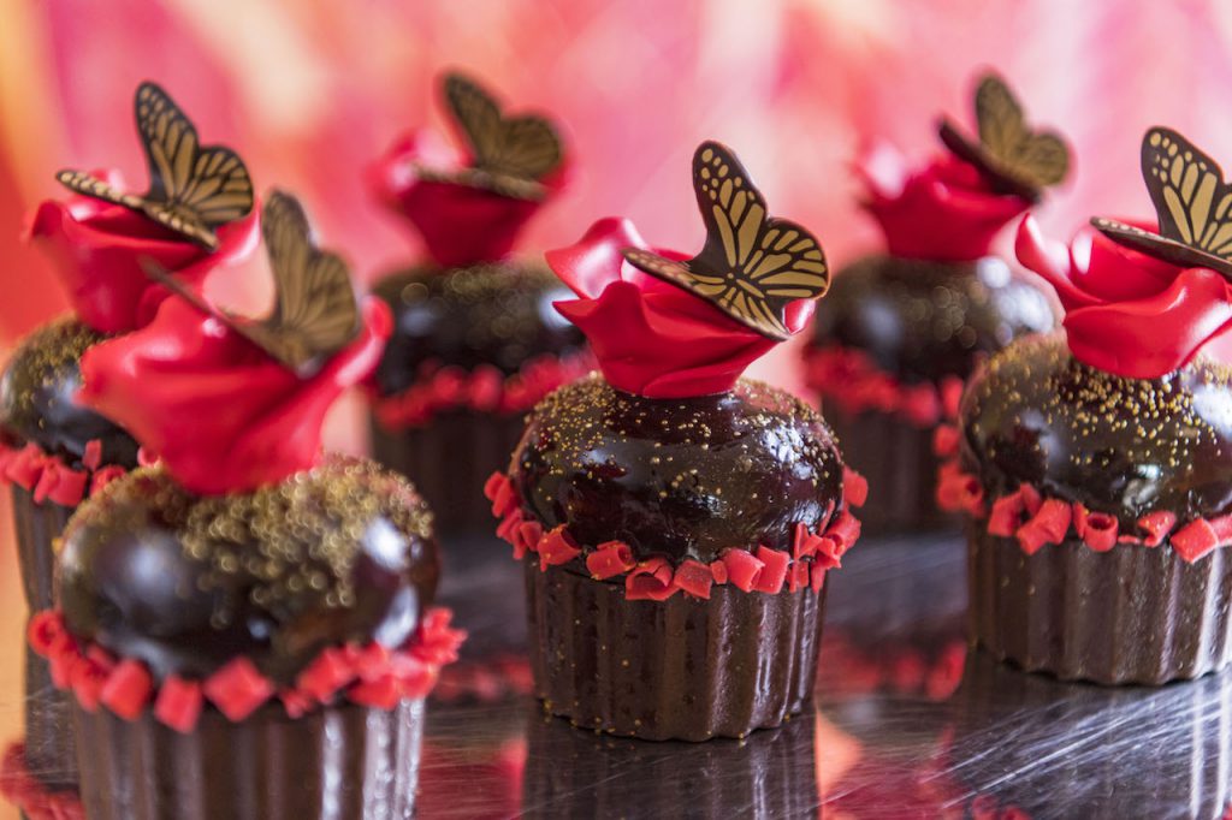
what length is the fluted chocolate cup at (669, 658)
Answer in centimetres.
I make the fluted chocolate cup at (669, 658) about 4.6 centimetres.
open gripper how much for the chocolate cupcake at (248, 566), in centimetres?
I'd estimate 5.2 centimetres.
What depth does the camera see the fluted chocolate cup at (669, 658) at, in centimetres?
Close to 38.2 centimetres.
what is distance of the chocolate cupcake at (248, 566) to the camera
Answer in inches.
Maybe 12.8 inches.
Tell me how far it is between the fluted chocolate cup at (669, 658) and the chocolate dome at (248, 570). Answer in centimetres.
That's roughly 8.4 centimetres.
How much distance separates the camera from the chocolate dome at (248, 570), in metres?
Depth: 0.325 metres.
